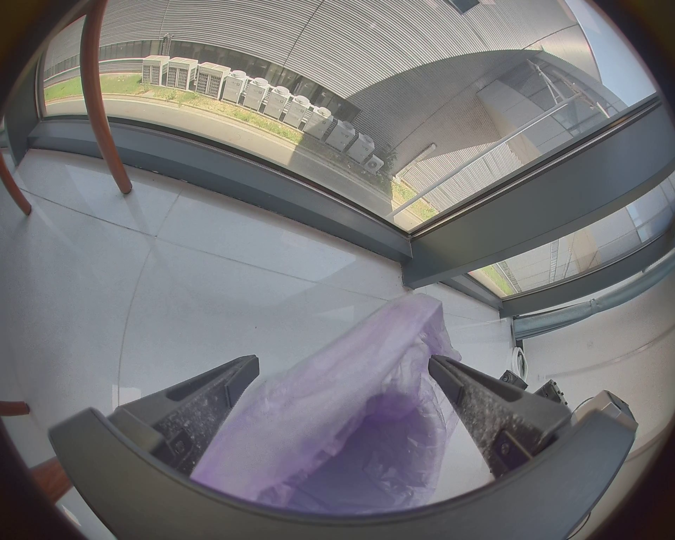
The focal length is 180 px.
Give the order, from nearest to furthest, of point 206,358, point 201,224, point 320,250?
point 206,358, point 201,224, point 320,250

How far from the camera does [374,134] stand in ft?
1.03

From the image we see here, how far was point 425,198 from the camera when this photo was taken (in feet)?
1.47

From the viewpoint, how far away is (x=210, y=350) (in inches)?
10.05

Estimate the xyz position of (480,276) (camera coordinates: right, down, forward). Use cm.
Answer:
(80.6, 3.1, 87.9)

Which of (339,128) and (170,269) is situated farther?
(339,128)

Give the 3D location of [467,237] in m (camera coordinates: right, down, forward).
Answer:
(0.339, -0.086, 0.413)

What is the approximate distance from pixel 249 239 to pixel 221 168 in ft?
0.53

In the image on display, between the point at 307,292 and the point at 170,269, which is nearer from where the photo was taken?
the point at 170,269

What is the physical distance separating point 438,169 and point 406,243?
0.843 ft

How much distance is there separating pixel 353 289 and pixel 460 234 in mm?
324

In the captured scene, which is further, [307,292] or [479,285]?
[479,285]

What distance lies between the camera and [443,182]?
15.50 inches

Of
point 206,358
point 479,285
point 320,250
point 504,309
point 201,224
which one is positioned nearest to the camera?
point 206,358

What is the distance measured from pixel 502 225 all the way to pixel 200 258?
2.125 feet

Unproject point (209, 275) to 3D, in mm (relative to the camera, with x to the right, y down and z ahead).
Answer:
(-231, 9, 291)

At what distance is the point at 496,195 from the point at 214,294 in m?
0.67

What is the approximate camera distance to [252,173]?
34.4cm

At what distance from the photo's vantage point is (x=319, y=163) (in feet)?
1.27

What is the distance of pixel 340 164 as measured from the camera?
1.263 ft

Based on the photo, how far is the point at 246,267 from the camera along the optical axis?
1.096 feet

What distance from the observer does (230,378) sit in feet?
0.21

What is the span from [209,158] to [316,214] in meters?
0.27
